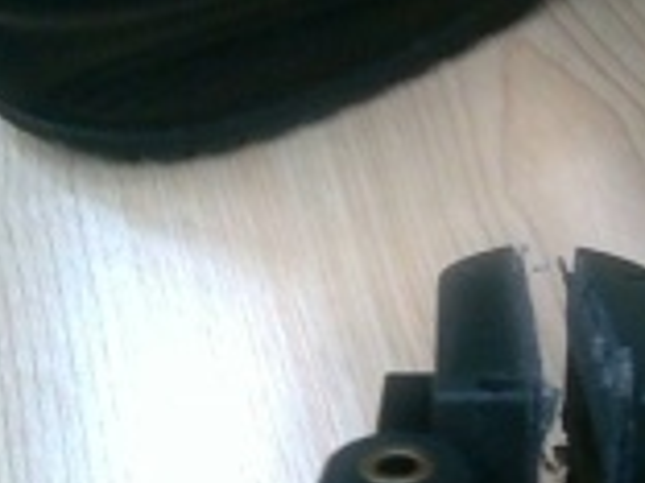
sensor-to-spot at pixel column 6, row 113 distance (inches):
6.2
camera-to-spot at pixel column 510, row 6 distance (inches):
6.1
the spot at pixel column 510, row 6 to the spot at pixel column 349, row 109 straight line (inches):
1.3
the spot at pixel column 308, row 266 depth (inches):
5.6
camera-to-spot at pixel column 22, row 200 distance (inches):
6.4
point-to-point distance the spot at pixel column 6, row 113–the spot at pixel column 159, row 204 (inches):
1.1
